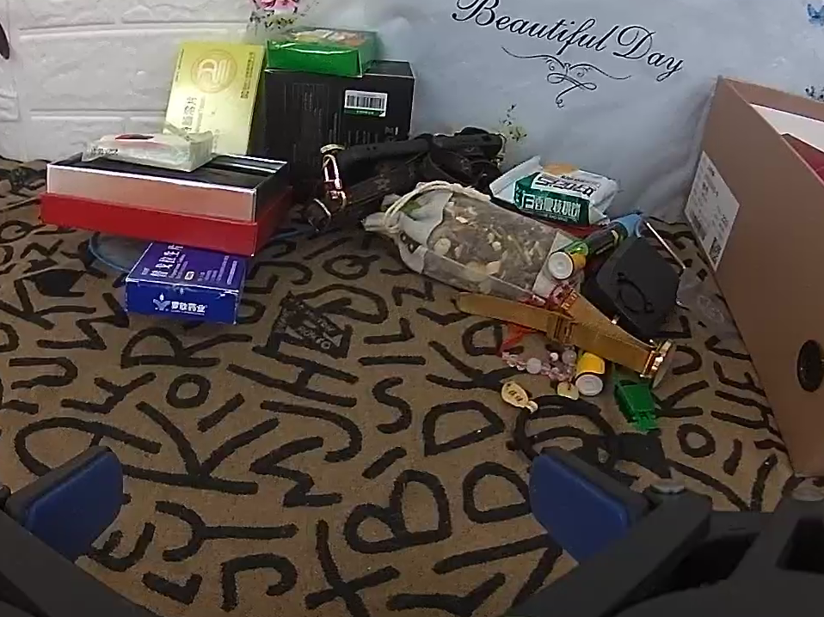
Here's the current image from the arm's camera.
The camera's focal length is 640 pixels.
[request] Which half of the frame is the better place to drop a tool that must not touch the blue medicine box seen at (177, 282), left or right?
[reply] right
[request] If you guide a person facing the camera toward the blue medicine box seen at (177, 282) by clock directions, with 12 straight ahead, is it closer to 3 o'clock or 9 o'clock?
[reply] 3 o'clock
